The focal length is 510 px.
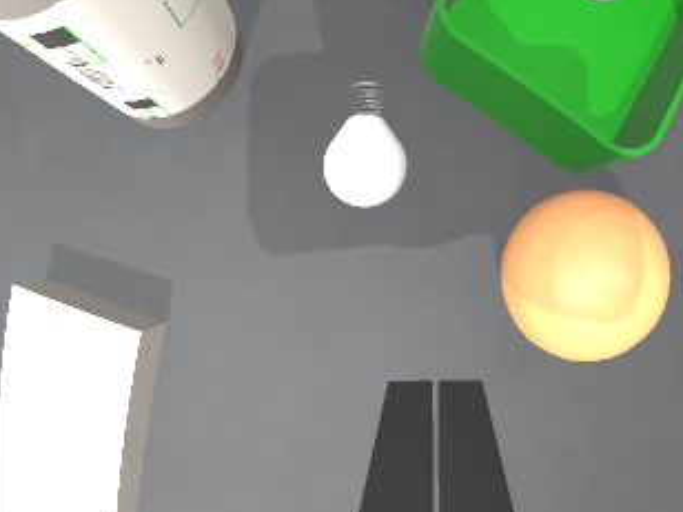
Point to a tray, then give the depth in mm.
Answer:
[573, 32], 177 mm

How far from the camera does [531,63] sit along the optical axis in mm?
177

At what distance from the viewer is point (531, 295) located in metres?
0.138

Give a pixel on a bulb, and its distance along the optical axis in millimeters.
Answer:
(364, 151), 153 millimeters

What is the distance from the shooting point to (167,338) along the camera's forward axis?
0.181m

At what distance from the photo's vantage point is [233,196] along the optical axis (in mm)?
181

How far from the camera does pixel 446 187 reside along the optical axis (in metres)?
0.180

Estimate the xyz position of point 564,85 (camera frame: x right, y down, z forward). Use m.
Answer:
(0.084, -0.069, 0.176)

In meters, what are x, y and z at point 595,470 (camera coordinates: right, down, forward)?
(0.104, 0.090, 0.179)

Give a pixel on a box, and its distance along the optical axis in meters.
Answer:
(74, 435), 0.154 meters

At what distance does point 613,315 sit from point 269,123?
0.436 ft

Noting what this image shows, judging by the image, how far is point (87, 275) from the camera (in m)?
0.181

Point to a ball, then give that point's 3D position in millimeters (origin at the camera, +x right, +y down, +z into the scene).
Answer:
[586,275], at (66, 5, 126)

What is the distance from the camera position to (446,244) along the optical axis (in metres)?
0.180

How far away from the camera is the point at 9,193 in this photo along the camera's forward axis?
0.182 meters
